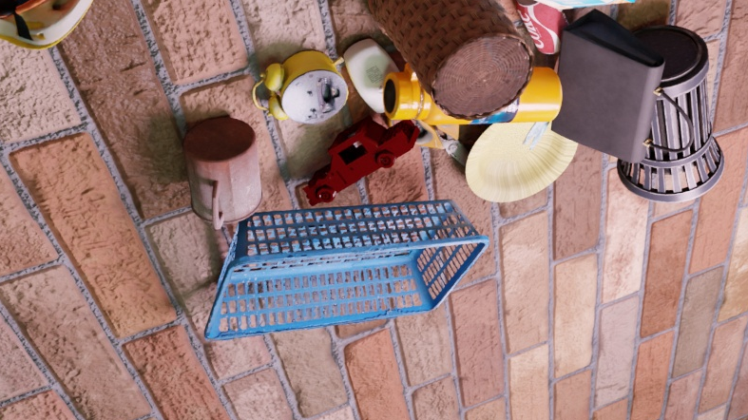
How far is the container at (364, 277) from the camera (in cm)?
124.5
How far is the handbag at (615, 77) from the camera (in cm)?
116.1
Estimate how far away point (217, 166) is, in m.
1.032
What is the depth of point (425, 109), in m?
1.104
